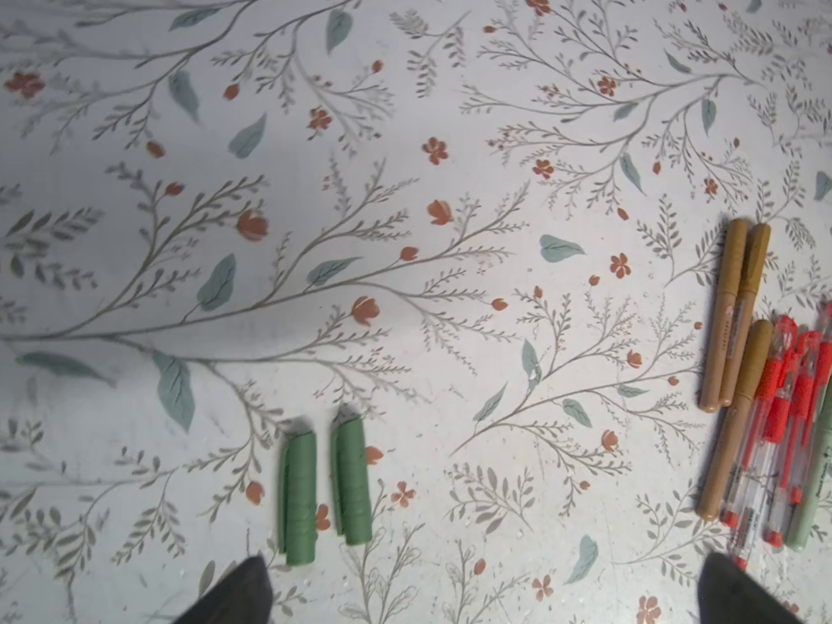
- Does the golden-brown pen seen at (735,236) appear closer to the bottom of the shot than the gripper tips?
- No.
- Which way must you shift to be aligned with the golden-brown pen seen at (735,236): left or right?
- Right.
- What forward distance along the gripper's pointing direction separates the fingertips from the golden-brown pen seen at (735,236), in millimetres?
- ~244 mm.
